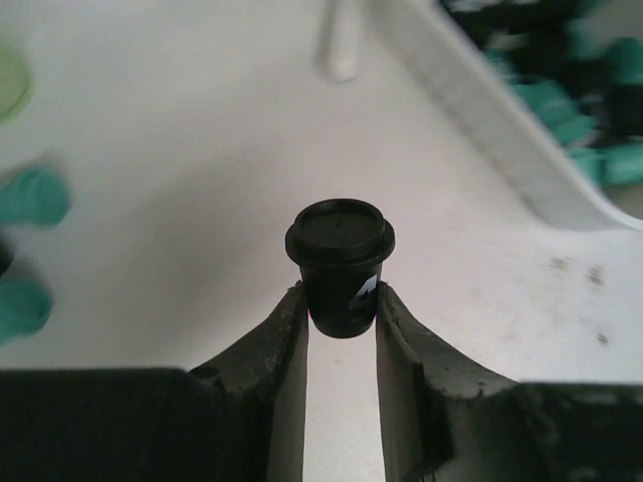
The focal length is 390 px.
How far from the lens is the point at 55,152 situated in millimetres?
254

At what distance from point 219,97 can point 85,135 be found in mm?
91

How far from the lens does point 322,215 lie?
0.443 ft

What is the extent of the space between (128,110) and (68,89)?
0.140 feet

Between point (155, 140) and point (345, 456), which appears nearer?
point (345, 456)

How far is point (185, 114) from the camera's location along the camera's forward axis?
26.2 centimetres

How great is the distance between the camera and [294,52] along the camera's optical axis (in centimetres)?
27.3

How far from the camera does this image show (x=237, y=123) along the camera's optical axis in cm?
26.4

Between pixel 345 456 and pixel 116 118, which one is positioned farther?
pixel 116 118

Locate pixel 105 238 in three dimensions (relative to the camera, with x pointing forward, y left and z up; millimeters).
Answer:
(248, 137, 3)

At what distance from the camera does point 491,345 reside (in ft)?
0.82

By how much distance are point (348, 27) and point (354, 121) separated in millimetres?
62

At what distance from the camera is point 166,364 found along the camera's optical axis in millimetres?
238

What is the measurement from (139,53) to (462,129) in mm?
229

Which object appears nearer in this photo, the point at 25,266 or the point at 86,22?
the point at 25,266

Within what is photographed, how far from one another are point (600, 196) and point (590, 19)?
0.16 m

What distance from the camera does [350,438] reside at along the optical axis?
0.24m

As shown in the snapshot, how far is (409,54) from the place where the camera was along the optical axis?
26.7 centimetres

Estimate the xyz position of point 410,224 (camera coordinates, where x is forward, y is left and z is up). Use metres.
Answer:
(0.260, -0.058, 0.012)

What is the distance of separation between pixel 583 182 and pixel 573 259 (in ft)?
0.26

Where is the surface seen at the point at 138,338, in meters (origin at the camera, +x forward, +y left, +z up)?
(0.240, 0.113, -0.059)
